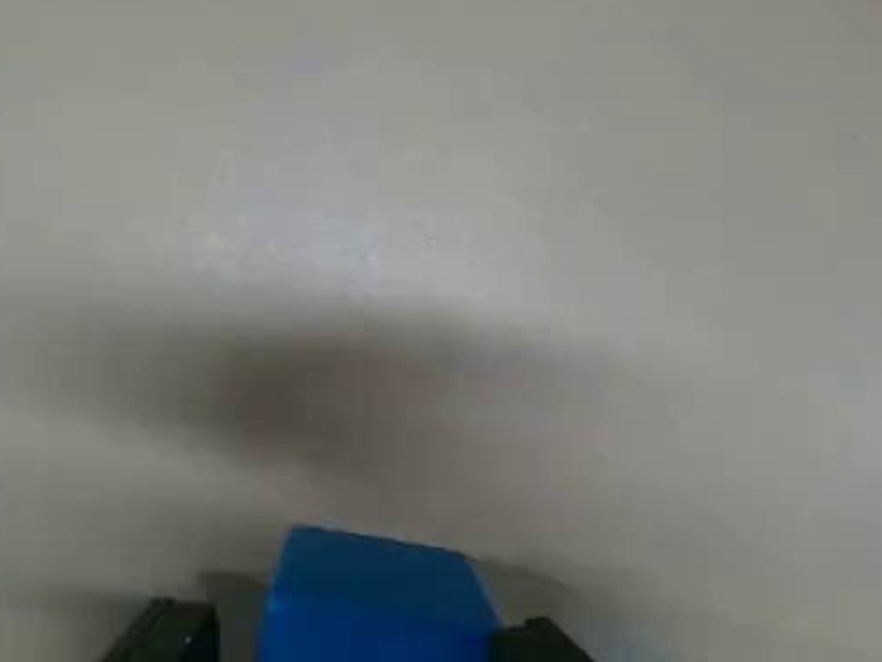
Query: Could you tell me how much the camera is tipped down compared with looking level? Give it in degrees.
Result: 83
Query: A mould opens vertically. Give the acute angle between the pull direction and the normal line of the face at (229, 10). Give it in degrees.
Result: 0
